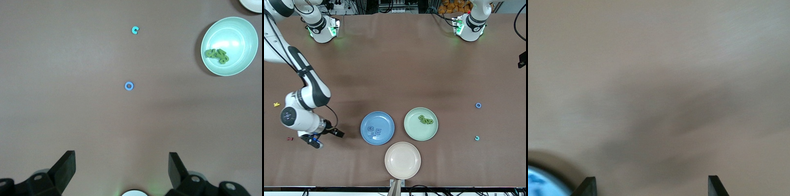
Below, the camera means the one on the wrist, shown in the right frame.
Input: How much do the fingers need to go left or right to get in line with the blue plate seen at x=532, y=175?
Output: left by 0.163 meters
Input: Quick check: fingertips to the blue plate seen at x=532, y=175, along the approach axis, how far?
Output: approximately 0.080 meters
